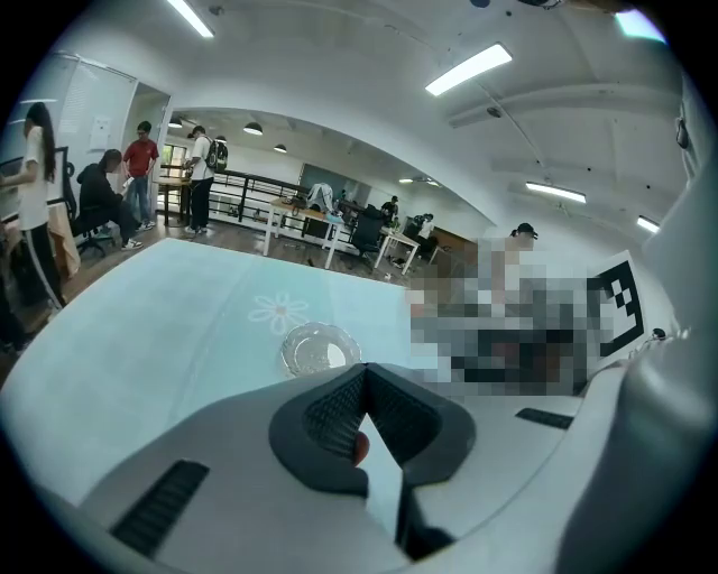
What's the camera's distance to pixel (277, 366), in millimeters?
269 millimeters.

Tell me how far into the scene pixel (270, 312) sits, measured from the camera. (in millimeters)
376 millimeters.

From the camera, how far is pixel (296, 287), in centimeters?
50 centimeters.

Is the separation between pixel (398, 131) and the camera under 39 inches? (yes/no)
No.

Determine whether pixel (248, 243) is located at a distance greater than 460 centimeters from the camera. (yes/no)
No.

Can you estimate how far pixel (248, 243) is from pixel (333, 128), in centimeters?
227 centimeters.

